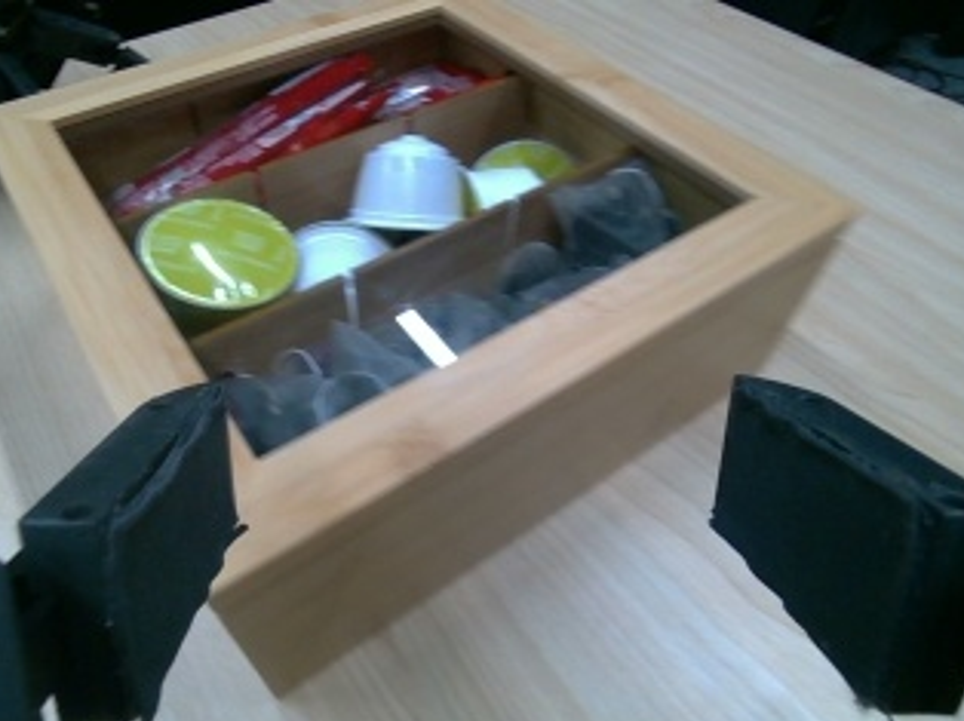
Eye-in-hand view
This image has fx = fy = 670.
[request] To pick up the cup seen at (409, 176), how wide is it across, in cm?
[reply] Maybe 4.1 centimetres.
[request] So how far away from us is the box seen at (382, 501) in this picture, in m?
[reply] Approximately 0.156 metres.
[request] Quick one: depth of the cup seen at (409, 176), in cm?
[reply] The depth is 25.5 centimetres.
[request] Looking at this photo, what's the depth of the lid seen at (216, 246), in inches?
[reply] Around 9.0 inches.
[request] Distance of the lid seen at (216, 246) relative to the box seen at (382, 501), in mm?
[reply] Looks like 120 millimetres.
